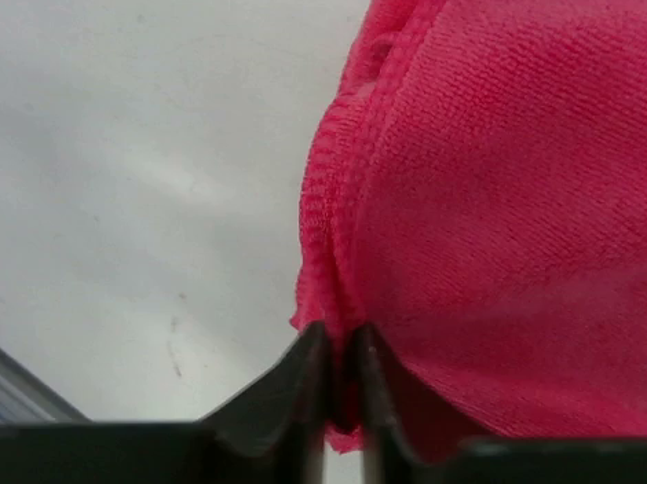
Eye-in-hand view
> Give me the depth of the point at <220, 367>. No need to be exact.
Around 27 centimeters.
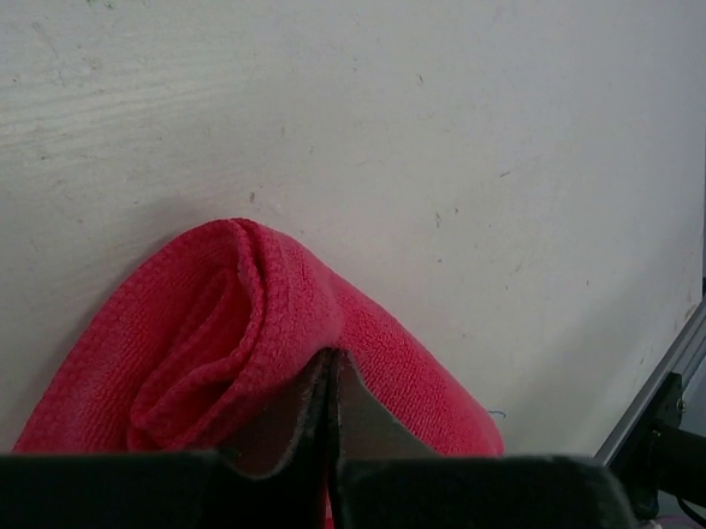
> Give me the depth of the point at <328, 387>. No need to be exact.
Around 11 centimeters.
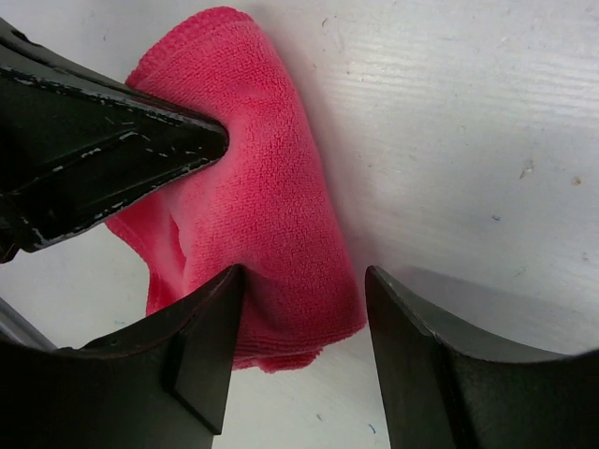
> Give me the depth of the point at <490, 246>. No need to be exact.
Around 14 centimeters.
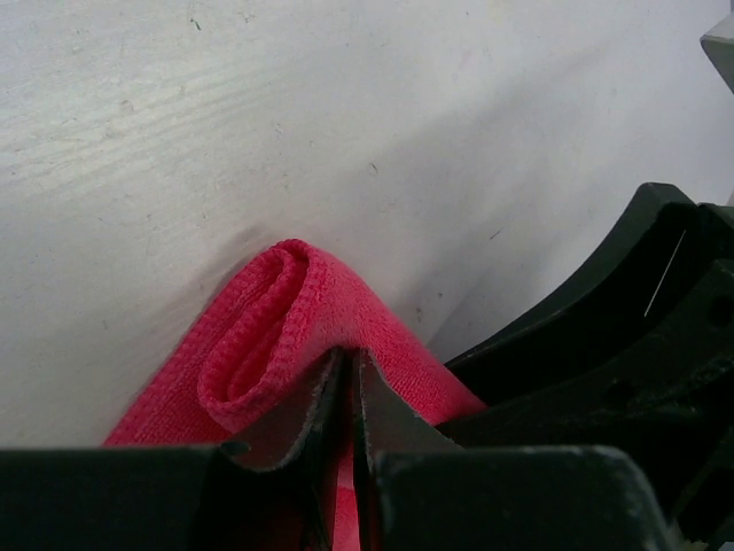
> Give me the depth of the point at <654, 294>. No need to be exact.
Around 15 centimeters.
